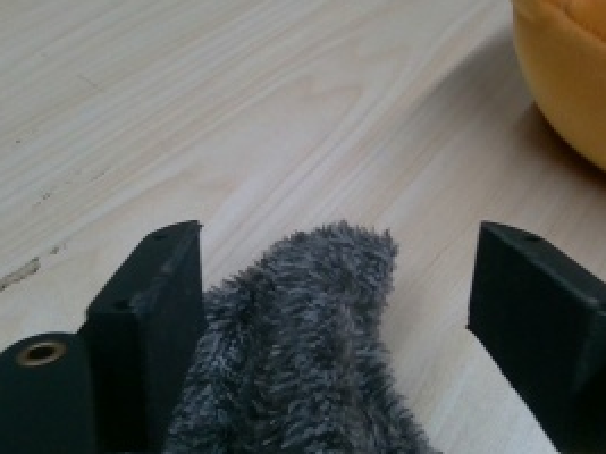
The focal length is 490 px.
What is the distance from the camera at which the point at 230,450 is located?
0.119 metres

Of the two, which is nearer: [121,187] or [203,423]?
[203,423]

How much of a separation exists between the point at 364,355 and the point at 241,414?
0.038m

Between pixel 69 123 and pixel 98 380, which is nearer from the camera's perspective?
pixel 98 380

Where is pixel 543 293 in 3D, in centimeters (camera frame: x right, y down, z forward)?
(3.9, 1.1, 8.0)

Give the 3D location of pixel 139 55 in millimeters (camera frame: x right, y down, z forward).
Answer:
(-77, -81, 230)

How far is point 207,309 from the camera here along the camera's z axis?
0.471ft

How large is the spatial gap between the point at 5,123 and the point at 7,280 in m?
0.078

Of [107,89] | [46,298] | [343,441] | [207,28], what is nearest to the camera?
[343,441]

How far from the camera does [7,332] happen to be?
14.6 cm

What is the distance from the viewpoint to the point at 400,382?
143 mm

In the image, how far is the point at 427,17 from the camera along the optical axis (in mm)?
259

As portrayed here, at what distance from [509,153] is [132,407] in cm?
18.0

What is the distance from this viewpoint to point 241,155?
0.194m

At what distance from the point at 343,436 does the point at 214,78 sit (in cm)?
17.1

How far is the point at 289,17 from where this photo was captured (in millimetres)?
253

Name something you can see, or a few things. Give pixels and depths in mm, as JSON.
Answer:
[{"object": "grey sock", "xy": [303, 359], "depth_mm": 110}]

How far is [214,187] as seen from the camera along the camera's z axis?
18.4 cm
